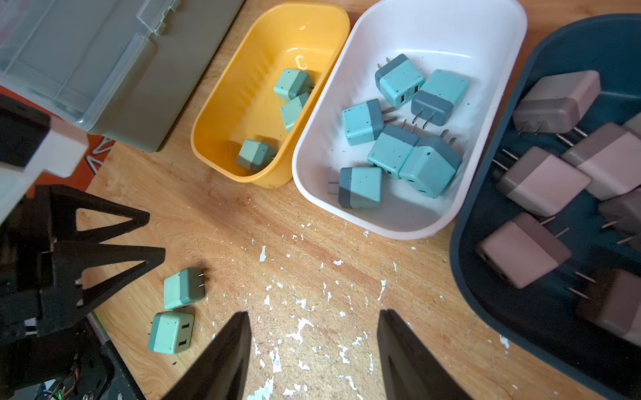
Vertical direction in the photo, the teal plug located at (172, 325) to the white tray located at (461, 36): up.
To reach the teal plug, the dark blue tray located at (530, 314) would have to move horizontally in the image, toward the left.
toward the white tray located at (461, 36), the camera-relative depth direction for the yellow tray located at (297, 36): closer
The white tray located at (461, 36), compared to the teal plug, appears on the right side in the image.
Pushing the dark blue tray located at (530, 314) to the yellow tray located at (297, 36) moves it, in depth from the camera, farther
